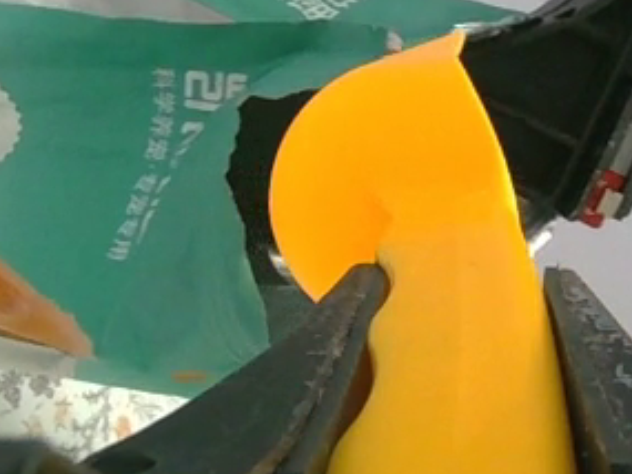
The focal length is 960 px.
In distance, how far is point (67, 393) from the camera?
2.162 ft

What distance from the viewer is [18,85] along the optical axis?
1.023 feet

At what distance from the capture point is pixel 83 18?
0.305 metres

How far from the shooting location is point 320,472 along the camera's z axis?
0.084 m

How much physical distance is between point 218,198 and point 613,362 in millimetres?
186

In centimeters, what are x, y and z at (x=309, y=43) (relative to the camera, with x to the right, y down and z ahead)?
(-0.1, -5.9, 29.2)

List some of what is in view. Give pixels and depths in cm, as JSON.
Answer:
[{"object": "pouch", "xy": [21, 178], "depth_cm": 31.6}, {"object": "scoop handle", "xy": [453, 444], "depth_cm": 8.8}]

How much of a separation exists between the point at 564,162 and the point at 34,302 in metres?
0.177

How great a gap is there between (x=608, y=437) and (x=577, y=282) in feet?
0.168

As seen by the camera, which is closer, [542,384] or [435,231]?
[542,384]

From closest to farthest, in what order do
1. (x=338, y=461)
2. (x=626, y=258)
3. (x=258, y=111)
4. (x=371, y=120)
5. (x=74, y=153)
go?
1. (x=338, y=461)
2. (x=371, y=120)
3. (x=258, y=111)
4. (x=74, y=153)
5. (x=626, y=258)

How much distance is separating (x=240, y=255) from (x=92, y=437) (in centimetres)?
44.6

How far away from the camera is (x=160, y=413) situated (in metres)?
0.751

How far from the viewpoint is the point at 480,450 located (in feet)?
0.284

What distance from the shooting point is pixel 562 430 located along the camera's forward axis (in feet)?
0.297

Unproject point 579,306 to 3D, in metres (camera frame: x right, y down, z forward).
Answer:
(0.033, 0.009, 0.117)

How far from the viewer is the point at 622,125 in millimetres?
305

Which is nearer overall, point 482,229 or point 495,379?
point 495,379
